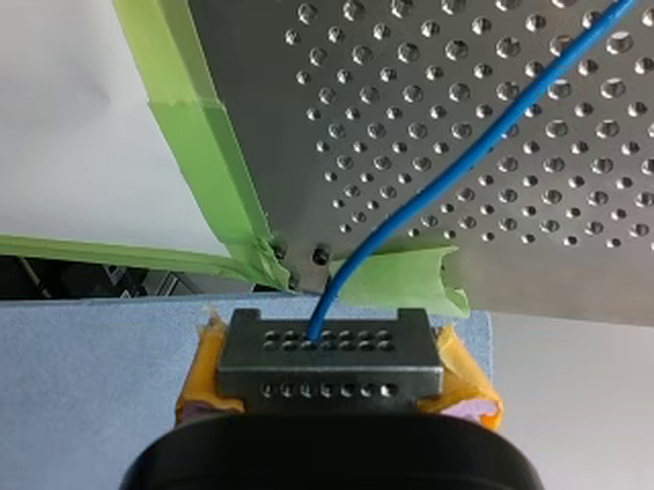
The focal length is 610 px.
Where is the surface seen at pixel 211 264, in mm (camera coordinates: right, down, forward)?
(-83, 14, 438)

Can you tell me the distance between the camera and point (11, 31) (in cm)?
32.0

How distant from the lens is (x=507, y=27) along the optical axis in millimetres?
244

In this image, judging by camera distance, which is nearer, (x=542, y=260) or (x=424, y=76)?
(x=424, y=76)

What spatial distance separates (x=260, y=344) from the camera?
0.377 ft

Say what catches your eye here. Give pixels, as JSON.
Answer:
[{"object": "blue cable", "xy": [413, 205]}]

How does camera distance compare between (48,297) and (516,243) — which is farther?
(48,297)

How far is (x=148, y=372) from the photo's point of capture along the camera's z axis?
487 mm

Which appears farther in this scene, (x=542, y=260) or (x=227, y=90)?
(x=542, y=260)

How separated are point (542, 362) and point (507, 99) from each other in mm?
302

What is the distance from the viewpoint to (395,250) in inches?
14.22

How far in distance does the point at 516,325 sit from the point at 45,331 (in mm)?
362

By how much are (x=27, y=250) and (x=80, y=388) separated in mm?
122

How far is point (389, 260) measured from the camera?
364 mm

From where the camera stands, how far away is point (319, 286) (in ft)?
1.340

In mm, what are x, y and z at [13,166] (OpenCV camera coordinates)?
(-210, -53, 412)

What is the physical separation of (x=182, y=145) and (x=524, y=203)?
0.608 feet

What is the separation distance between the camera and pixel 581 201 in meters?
0.297
